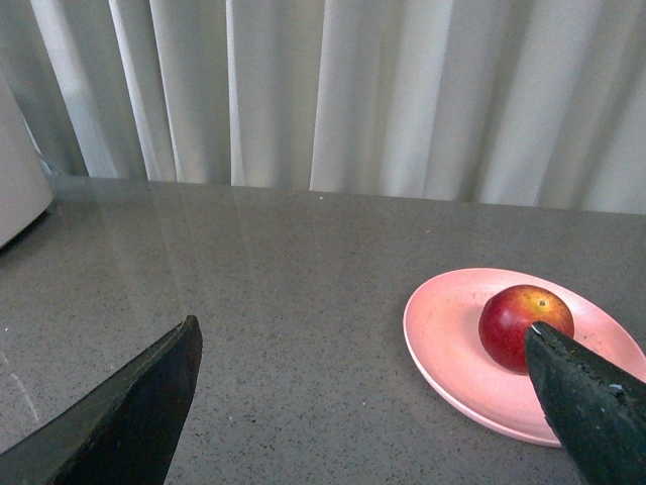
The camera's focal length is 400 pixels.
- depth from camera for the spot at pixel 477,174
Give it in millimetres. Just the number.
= 715
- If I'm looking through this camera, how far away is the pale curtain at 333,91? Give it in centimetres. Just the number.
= 62.8
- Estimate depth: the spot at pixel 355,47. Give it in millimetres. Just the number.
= 599
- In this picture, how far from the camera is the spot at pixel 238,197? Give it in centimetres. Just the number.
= 74.0
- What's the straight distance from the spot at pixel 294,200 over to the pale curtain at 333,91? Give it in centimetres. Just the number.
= 20.1
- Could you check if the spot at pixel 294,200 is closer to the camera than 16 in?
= no
